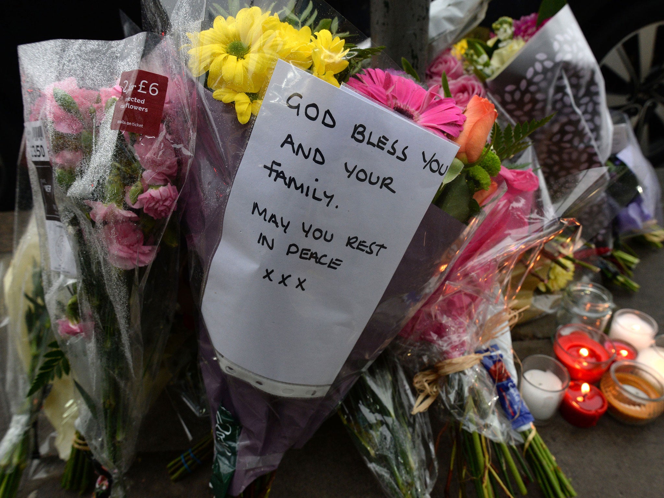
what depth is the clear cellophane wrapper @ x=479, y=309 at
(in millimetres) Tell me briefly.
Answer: Approximately 580 mm.
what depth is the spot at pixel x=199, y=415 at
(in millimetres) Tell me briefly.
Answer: Approximately 655 mm.
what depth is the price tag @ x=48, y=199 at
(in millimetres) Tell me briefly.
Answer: Approximately 541 mm.
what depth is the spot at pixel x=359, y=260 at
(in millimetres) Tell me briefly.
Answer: Approximately 438 mm.
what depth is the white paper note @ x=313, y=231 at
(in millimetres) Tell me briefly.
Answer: Approximately 424 mm.
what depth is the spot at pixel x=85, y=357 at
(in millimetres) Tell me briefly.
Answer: Approximately 554 mm.
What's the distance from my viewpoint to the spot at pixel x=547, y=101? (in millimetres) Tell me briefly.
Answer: 805 mm or so.
